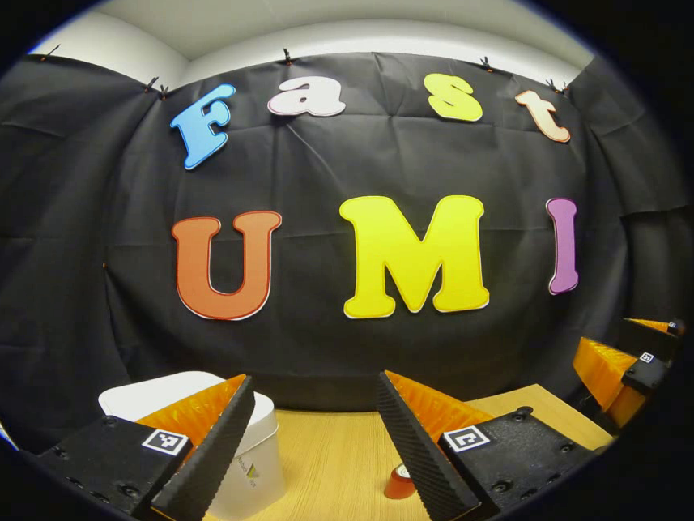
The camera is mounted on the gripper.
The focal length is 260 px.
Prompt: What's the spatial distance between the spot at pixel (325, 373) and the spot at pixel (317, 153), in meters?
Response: Around 0.608 m

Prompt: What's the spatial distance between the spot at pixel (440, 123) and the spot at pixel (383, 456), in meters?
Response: Around 0.970 m

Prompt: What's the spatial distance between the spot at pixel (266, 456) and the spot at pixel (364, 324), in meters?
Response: Around 0.371 m

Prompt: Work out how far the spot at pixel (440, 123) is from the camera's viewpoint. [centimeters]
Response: Around 62.4 cm

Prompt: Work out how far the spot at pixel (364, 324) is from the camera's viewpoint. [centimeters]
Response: Around 54.8 cm

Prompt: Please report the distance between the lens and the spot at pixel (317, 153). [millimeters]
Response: Around 600 mm

